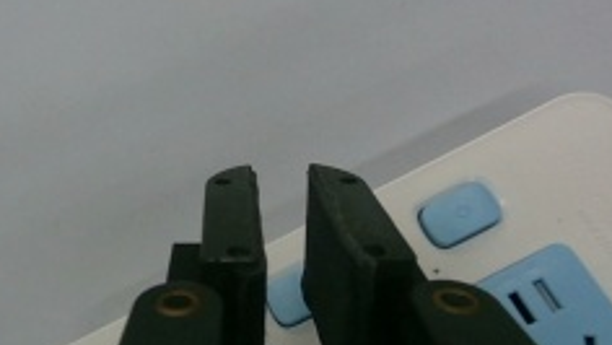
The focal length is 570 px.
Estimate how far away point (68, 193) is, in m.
0.194
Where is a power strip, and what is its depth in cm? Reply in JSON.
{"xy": [558, 216], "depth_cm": 13.1}
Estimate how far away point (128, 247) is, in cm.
18.2
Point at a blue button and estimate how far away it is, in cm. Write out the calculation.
Location: (462, 211)
Edge pixels: (426, 231), (495, 194)
Apparent size = √((495 - 426)² + (231 - 194)²) = 78 px
Physical size ≈ 1.9 cm
Distance = focal length × physical size / apparent size = 570 × 1.9 / 78 = 13.9 cm
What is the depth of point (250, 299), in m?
0.077
